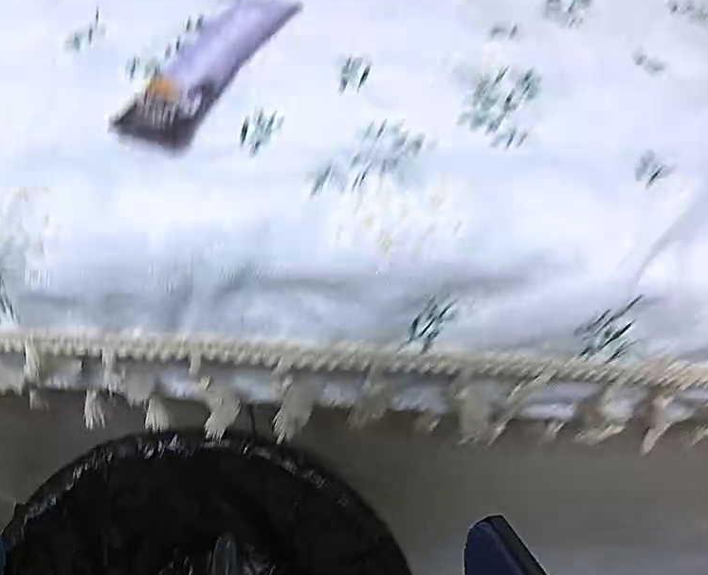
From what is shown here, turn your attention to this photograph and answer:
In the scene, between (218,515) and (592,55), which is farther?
(218,515)

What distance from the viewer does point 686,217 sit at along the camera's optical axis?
0.18m

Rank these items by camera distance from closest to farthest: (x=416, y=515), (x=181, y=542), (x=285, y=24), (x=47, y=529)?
1. (x=285, y=24)
2. (x=47, y=529)
3. (x=181, y=542)
4. (x=416, y=515)

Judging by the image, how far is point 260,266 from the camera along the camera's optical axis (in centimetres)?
16.4

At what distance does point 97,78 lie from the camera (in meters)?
0.20

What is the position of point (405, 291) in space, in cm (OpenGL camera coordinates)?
(1.5, -0.1, -17.0)

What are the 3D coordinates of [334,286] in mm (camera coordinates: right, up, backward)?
(-6, 0, -169)

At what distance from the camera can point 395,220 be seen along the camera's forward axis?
16.3 cm

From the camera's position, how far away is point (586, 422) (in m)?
0.24

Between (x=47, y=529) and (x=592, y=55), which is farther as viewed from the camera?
(x=47, y=529)

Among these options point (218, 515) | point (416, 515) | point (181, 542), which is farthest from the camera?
point (416, 515)

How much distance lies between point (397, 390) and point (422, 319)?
0.145 ft

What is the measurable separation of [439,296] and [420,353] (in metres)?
0.02

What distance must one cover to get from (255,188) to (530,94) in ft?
0.38

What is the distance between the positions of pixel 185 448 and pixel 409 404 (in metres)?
0.18

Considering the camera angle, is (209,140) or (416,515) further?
(416,515)

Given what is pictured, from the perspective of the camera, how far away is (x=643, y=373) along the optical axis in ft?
0.62

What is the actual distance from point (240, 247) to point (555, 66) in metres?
0.15

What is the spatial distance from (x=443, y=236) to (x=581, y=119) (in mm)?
90

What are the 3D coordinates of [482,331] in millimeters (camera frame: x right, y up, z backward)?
(41, -13, -180)

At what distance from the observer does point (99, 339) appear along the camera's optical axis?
7.04 inches

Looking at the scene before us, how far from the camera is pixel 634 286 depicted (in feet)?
0.56

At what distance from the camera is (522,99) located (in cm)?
20.7
